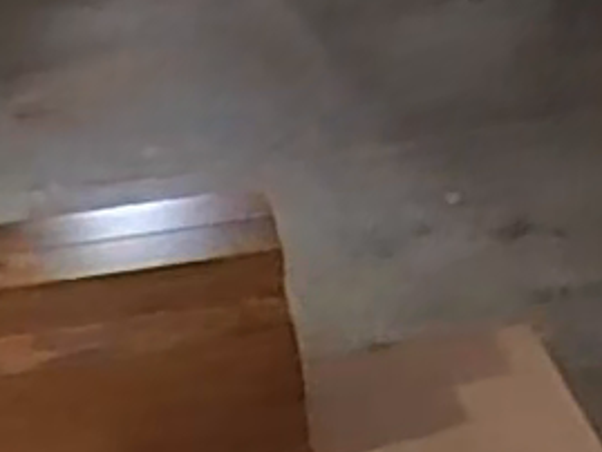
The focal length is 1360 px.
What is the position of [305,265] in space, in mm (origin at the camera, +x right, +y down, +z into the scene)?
(7, 69, 2418)

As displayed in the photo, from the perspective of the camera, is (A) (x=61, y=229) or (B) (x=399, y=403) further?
(B) (x=399, y=403)

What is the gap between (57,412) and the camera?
1.646 metres

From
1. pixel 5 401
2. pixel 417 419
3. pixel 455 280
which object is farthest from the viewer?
pixel 455 280

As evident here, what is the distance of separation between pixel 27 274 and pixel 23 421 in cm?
18.3

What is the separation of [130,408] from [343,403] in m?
0.383

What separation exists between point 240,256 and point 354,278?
0.727m

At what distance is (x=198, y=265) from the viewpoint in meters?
1.680

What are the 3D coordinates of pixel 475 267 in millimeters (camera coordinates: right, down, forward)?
(293, 70, 2347)

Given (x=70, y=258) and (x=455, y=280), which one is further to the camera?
(x=455, y=280)

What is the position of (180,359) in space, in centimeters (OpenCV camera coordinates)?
(-14.7, 16.2, 164.9)

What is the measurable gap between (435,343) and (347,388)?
0.204 metres

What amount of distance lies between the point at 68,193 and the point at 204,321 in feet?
3.569

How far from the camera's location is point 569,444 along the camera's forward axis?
192.8 centimetres

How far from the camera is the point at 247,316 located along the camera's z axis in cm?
164.8

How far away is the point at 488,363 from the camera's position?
2.070m

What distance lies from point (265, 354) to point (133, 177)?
1.230 metres

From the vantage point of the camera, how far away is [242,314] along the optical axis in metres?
1.646

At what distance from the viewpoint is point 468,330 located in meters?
2.163

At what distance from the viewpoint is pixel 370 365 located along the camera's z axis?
2042 millimetres

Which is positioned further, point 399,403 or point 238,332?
point 399,403

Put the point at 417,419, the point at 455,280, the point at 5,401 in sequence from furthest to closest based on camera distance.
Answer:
the point at 455,280 > the point at 417,419 > the point at 5,401

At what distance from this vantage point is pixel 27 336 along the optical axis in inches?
64.10
